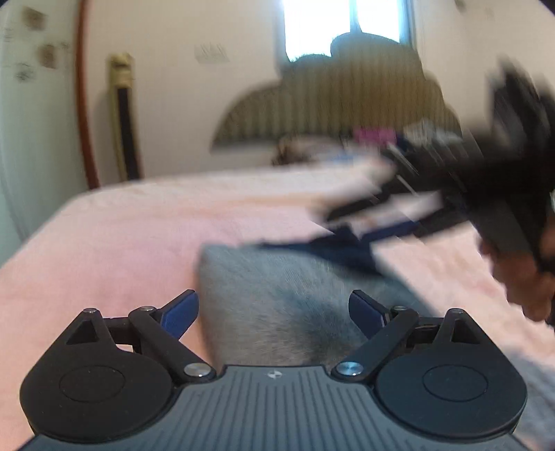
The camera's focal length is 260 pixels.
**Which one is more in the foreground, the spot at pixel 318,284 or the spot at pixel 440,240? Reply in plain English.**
the spot at pixel 318,284

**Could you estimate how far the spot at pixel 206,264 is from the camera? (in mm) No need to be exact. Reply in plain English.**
260 mm or so.

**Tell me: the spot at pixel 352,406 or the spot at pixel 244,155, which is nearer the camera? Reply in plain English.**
It's the spot at pixel 352,406.

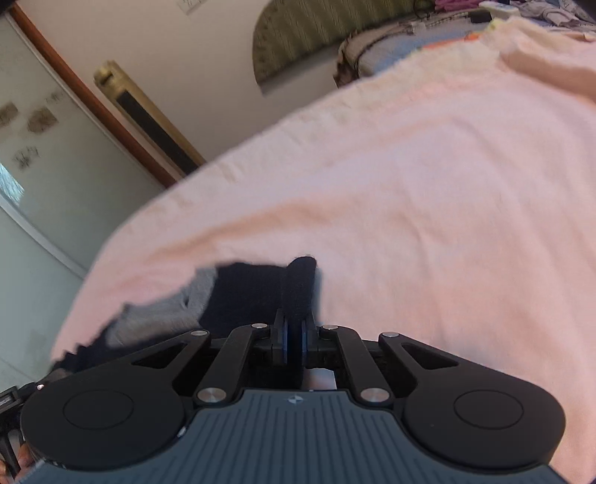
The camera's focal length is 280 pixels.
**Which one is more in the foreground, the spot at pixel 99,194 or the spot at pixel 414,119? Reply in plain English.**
the spot at pixel 414,119

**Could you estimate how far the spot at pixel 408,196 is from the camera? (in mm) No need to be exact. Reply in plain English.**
159 mm or so.

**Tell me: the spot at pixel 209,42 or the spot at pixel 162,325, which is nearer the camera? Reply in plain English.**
It's the spot at pixel 162,325.

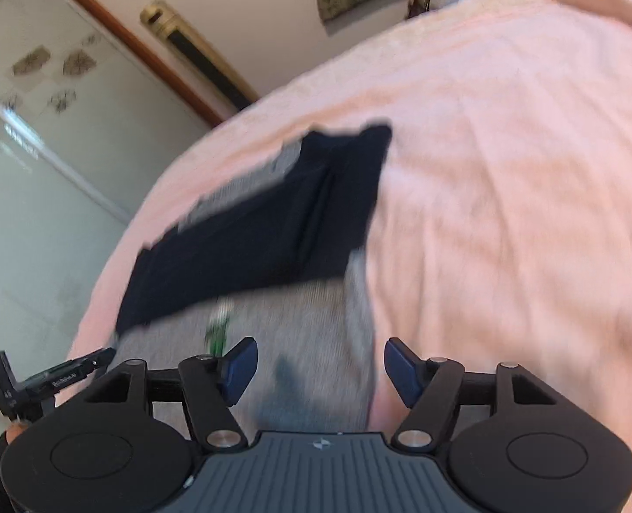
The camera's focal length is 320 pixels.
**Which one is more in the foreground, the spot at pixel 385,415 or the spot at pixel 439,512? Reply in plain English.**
the spot at pixel 439,512

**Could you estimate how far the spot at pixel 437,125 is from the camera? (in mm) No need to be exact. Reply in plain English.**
201 mm or so.

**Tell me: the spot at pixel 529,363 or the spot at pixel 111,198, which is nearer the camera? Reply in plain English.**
It's the spot at pixel 529,363.

